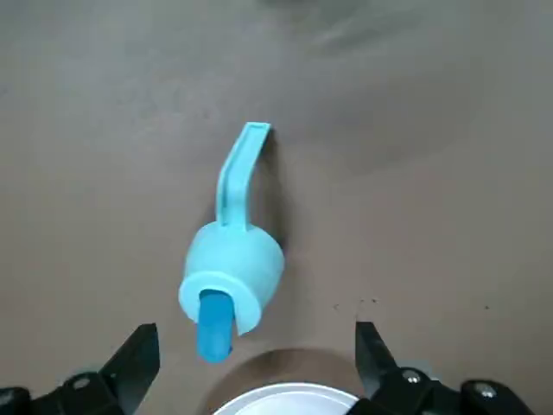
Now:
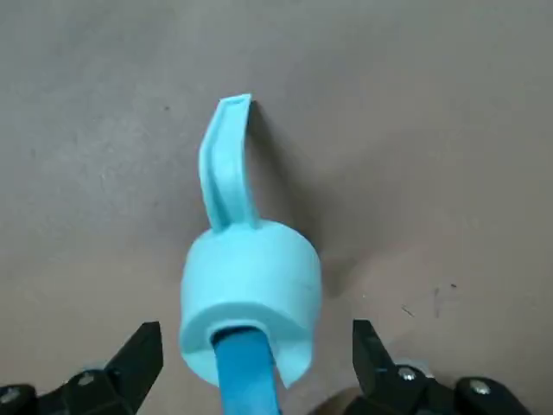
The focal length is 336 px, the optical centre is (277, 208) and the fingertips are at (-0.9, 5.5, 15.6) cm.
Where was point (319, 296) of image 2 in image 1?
[276, 285]
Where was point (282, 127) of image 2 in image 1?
[289, 152]
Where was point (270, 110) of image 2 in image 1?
[283, 137]
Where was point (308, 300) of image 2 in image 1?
[269, 287]
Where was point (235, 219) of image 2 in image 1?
[233, 220]
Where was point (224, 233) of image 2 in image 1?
[224, 228]
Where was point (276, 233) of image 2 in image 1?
[259, 236]
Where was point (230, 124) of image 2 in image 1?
[250, 144]
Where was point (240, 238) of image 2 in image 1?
[234, 234]
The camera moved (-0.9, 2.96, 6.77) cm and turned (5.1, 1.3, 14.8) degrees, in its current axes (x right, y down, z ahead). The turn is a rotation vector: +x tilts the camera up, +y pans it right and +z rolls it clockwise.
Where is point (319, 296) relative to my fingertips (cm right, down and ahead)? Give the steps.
Same point in image 1: (276, 285)
Lens distortion: small
With the camera's turn undone = (276, 285) rotated by (-5.1, -1.3, -14.8) degrees = (292, 315)
Parallax in x = 292 - 319 = -27 px
Pixels from centre = 292 - 277 = 15 px
Depth = (focal length × move right - pixels from centre × move ahead) / parallax = (336 × (-0.9) - 15 × 6.77) / (-27) = (-302.4 - 101.55) / (-27) = -403.95 / (-27) = 15.0 cm
Right of the camera = (x - centre x) × depth / focal length = (319 - 277) × 15.0 / 336 = 1.9 cm
Down from the camera = (y - centre y) × depth / focal length = (296 - 208) × 15.0 / 336 = 3.9 cm
From the fingertips = (right, down, depth) - fingertips = (1.9, 3.9, 15.0) - (-0.9, 5.5, 15.6) = (2.8, -1.6, -0.6) cm
Between the fingers? maybe
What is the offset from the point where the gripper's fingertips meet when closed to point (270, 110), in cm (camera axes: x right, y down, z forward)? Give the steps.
Same point in image 1: (283, 137)
Lens distortion: small
With the camera's turn undone = (283, 137) rotated by (-5.1, -1.3, -14.8) degrees = (261, 169)
Parallax in y = 169 - 110 = 59 px
Pixels from centre = 169 - 208 = -39 px
Depth = (focal length × move down - pixels from centre × move ahead) / parallax = (336 × 2.96 - (-39) × 6.77) / 59 = (994.56 - (-264.03)) / 59 = 1258.59 / 59 = 21.3 cm
Right of the camera = (x - centre x) × depth / focal length = (270 - 277) × 21.3 / 336 = -0.4 cm
Down from the camera = (y - centre y) × depth / focal length = (110 - 208) × 21.3 / 336 = -6.2 cm
From the fingertips = (right, down, depth) - fingertips = (-0.4, -6.2, 21.3) - (-0.9, 5.5, 15.6) = (0.5, -11.7, 5.7) cm
Between the fingers? no
